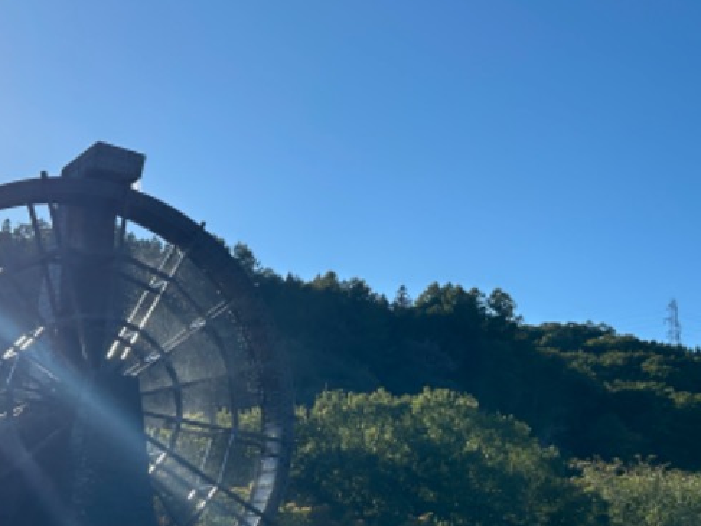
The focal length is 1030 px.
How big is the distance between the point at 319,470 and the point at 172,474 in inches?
320

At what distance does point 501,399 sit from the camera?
213 ft

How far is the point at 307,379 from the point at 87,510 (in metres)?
37.8

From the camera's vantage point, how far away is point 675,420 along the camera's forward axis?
61.2 metres

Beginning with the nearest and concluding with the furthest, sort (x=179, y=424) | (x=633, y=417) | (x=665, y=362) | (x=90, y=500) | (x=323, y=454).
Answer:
(x=90, y=500) → (x=179, y=424) → (x=323, y=454) → (x=633, y=417) → (x=665, y=362)

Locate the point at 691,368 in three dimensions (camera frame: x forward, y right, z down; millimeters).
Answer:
(74256, 24573, 7601)

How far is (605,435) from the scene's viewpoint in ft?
199

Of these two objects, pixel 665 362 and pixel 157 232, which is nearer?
pixel 157 232

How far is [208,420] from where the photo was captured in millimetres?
26412

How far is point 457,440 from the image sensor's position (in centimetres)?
3234

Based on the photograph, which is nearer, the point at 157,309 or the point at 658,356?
the point at 157,309

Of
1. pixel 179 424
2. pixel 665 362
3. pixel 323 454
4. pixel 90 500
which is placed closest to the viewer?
pixel 90 500

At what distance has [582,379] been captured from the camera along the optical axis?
65.9 meters

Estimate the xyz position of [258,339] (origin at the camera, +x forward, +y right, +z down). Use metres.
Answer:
(24.14, -2.15, 1.80)

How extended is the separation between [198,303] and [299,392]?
29489 millimetres

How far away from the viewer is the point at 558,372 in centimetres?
6701

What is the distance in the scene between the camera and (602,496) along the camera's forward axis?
1441 inches

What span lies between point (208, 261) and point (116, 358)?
3.04m

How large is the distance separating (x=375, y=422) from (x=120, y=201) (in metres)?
14.4

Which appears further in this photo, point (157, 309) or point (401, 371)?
point (401, 371)

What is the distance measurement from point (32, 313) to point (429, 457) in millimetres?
14328

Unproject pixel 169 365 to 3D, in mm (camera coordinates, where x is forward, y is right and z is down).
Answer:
(23445, -4131, 2340)

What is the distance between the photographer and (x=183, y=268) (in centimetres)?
2395
